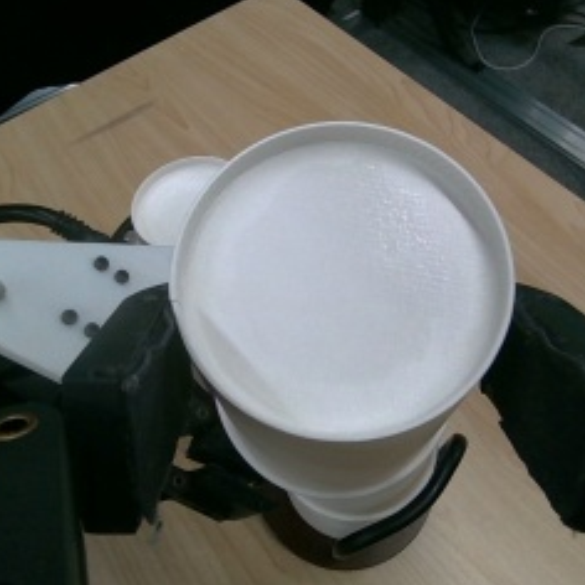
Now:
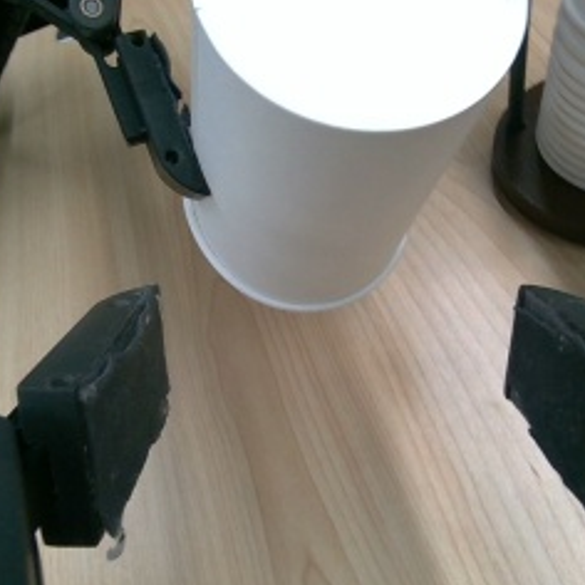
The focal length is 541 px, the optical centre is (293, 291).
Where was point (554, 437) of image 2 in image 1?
on the gripper
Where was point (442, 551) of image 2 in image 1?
out of view
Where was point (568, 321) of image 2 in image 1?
on the gripper
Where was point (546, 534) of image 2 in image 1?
out of view
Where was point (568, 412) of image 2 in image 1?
on the gripper
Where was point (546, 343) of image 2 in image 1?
on the gripper
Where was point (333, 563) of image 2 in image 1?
out of view
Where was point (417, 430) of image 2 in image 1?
out of view
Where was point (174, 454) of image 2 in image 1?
out of view
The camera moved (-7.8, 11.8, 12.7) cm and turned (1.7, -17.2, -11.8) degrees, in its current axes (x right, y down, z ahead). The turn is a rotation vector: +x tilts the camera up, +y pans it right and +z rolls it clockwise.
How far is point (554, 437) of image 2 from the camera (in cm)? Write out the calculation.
Same point in image 1: it moves with the camera, so can't triangulate
Depth: about 8.6 cm
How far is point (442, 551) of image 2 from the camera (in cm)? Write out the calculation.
Same point in image 1: out of view, so can't triangulate
Depth: about 17.0 cm
